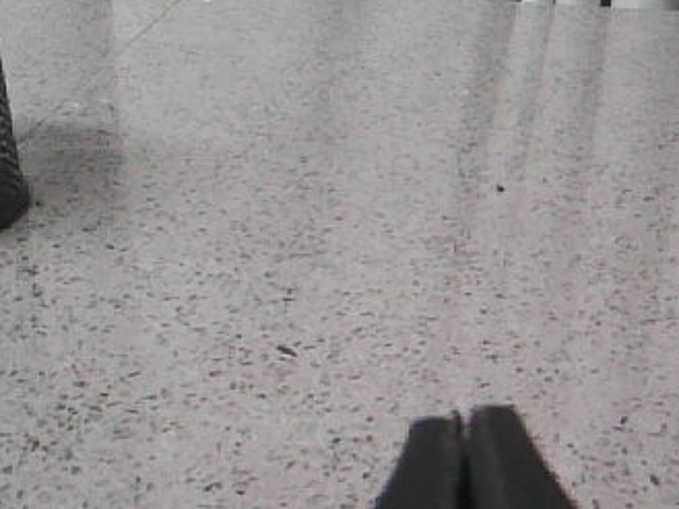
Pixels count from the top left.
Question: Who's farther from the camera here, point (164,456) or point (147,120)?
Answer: Point (147,120).

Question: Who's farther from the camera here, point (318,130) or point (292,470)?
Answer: Point (318,130).

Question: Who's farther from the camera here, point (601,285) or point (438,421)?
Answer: Point (601,285).

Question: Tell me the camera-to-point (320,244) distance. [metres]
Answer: 0.324 metres.

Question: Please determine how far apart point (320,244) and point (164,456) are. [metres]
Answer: 0.104 metres.

